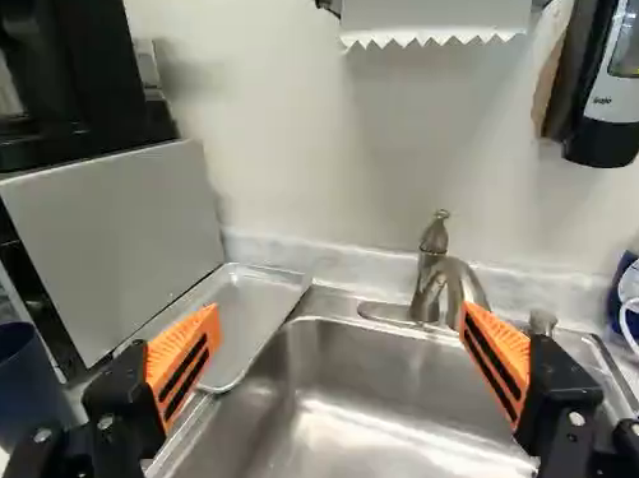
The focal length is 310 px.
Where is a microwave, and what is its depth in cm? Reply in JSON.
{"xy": [78, 249], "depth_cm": 42.4}
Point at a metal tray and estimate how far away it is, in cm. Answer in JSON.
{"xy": [254, 296], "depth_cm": 66.9}
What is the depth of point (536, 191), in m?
0.536
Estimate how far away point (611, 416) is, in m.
0.416
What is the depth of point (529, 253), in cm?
58.4
